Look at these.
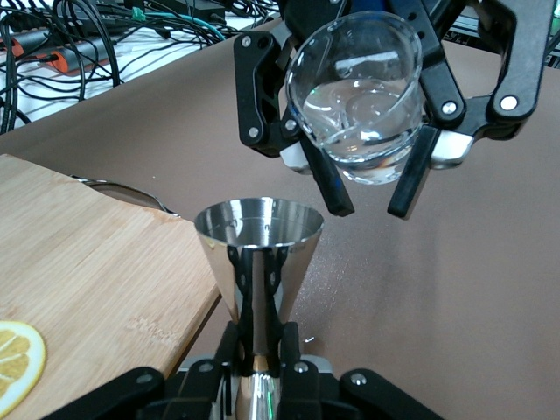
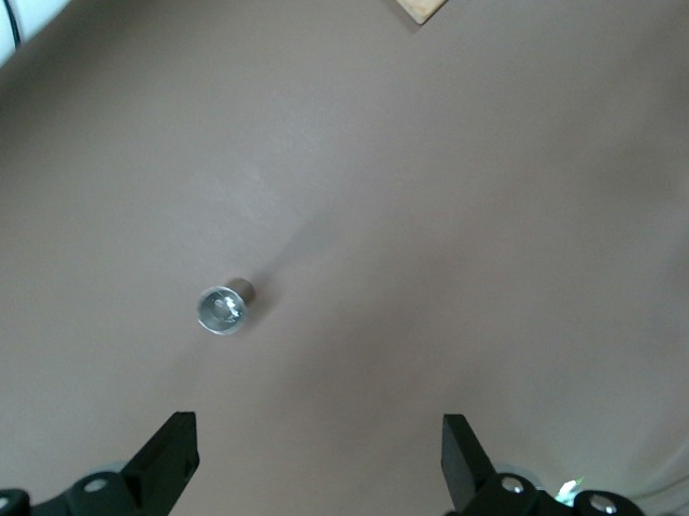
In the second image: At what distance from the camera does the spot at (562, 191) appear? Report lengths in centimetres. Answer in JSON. {"result_cm": 57.1}
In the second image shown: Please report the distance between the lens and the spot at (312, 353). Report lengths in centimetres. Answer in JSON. {"result_cm": 55.4}
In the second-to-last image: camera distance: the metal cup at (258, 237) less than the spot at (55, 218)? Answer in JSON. {"result": true}
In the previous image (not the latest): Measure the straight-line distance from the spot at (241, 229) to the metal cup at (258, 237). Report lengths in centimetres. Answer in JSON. {"result_cm": 0.8}
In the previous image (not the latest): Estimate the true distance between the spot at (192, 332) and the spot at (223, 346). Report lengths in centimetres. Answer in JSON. {"result_cm": 8.2}
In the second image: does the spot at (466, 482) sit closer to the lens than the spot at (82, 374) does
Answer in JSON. {"result": true}
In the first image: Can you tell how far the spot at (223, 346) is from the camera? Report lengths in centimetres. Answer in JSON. {"result_cm": 13.7}
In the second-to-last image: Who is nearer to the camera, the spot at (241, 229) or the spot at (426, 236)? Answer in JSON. {"result": "spot at (241, 229)"}
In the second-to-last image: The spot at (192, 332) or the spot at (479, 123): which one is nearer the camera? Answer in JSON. {"result": "spot at (479, 123)"}
